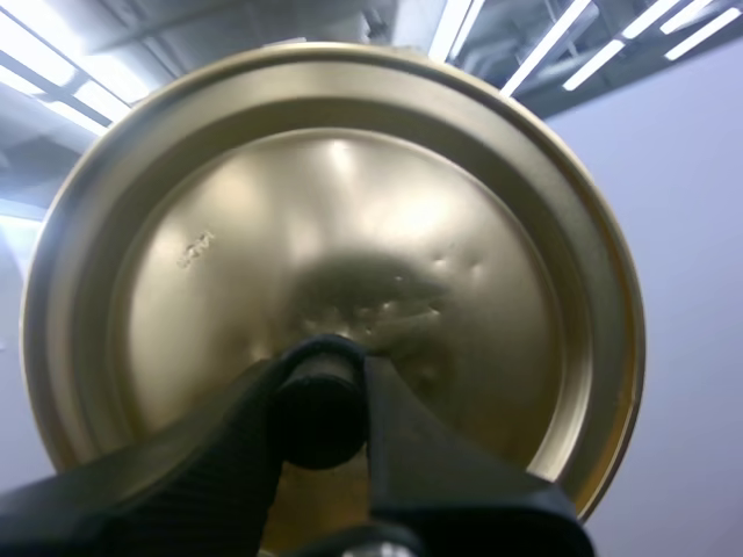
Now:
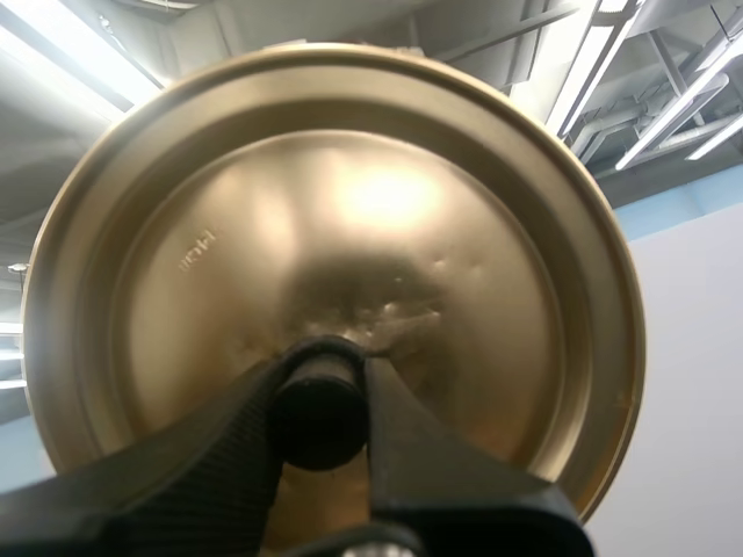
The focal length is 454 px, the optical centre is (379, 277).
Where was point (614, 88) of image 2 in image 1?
[497, 14]
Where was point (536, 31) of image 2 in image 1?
out of view
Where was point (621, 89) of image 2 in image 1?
[504, 15]
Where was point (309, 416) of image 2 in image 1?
moved
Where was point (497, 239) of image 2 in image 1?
moved
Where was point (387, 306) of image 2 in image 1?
moved
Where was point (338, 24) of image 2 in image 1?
out of view
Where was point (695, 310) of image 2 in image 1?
hidden
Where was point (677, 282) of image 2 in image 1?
hidden
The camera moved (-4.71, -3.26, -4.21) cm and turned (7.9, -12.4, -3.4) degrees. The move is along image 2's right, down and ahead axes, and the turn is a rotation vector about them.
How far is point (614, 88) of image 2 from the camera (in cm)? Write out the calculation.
Same point in image 1: (497, 14)
Lens distortion: small
Without the rotation = (497, 14) rotated by (-7.9, 12.4, 3.4) degrees = (612, 84)
Shift in y = 84 - 88 = -4 px, too small to triangulate
Estimated depth ~ 356.7 cm
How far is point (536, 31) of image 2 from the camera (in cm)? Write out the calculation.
Same point in image 1: out of view, so can't triangulate
Estimated depth ~ 221.8 cm
